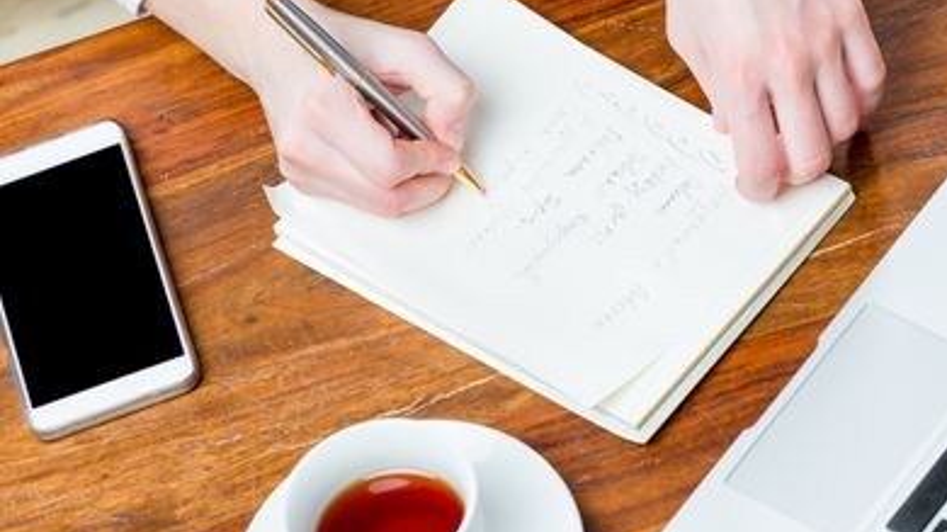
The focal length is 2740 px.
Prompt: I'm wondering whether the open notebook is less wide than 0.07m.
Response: no

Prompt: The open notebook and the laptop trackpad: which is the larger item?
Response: the open notebook

